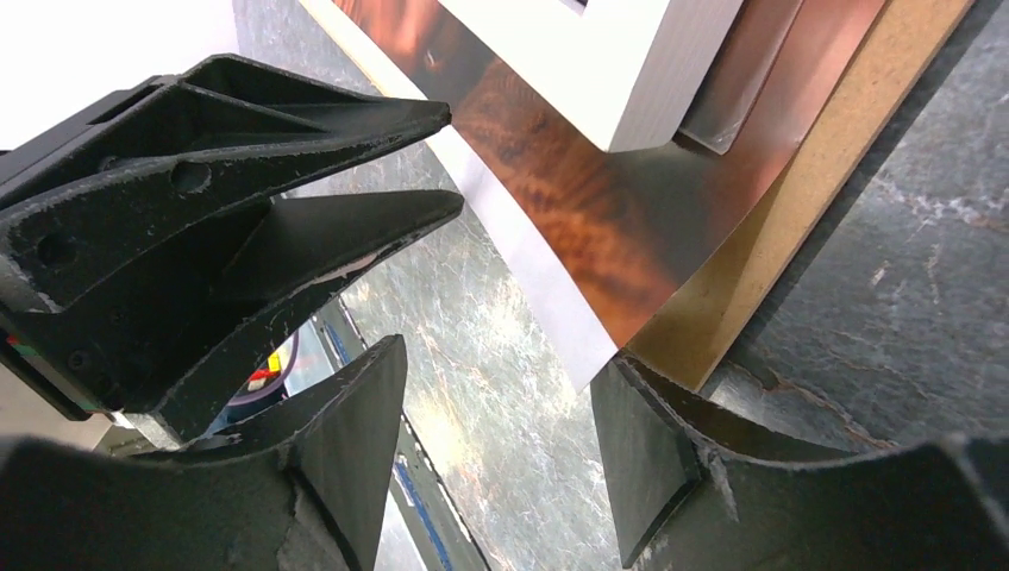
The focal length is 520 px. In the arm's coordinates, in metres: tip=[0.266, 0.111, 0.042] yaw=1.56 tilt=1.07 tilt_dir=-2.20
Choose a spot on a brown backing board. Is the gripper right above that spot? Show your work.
Brown backing board: at (681, 342)
Going straight down, the gripper lands at: (568, 323)
Error right in the image ~ 0.037 m
Error up in the image ~ 0.007 m (as if seen from straight overhead; perspective puts the point's pixel below the landing spot)
Image right, in the arm's axes = (cos(yaw), sin(yaw)) = (cos(1.56), sin(1.56)) = (0.011, 1.000)
Image up, in the arm's axes = (-sin(yaw), cos(yaw)) = (-1.000, 0.011)
Move = error right * image right + error up * image up = 0.037 * (0.011, 1.000) + 0.007 * (-1.000, 0.011) = (-0.007, 0.037) m
Target = tip + move = (0.266, 0.111) + (-0.007, 0.037) = (0.259, 0.148) m
Distance to move = sqrt((-0.007)**2 + 0.037**2) = 0.038 m
Lined up (within 0.02 m)? 0.038 >= 0.02, so no
